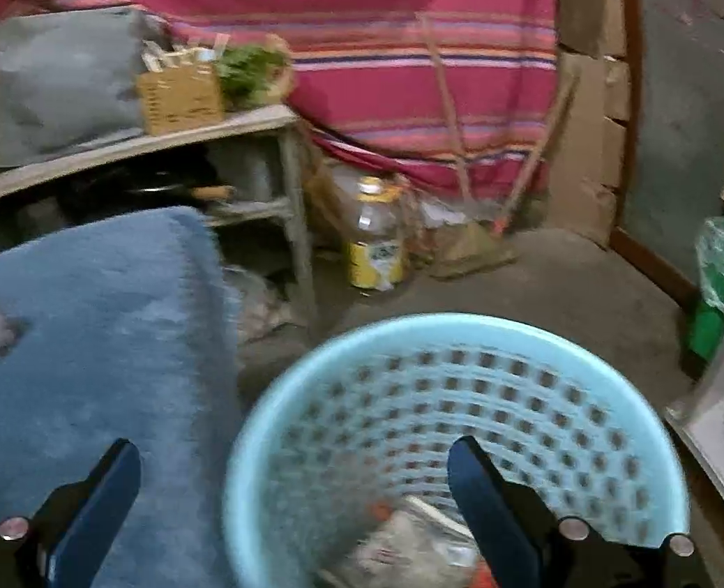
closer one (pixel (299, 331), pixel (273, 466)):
Pixel (273, 466).
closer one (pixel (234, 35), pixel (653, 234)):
Pixel (234, 35).
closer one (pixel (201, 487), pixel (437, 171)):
Pixel (201, 487).
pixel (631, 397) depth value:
22.9cm.
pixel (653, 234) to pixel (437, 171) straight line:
81.1cm.
